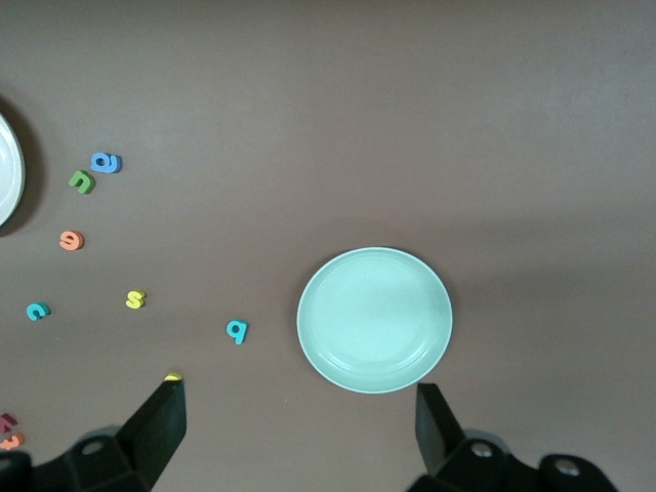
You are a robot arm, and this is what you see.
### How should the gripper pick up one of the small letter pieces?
Pinch it gently by its sides

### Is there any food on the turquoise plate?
No, it's empty

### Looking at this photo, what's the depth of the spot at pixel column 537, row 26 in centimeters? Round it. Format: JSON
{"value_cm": 45}

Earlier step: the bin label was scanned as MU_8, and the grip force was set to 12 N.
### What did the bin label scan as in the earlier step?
The bin label was scanned as MU_8.

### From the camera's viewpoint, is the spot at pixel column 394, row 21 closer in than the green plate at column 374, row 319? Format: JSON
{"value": true}

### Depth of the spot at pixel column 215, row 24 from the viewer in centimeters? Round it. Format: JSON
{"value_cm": 46}

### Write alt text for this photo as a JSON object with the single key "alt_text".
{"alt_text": "A pale turquoise plate and scattered colorful letter pieces on a gray-brown surface, with dark gripper fingers at the bottom edge"}

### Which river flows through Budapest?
The Danube

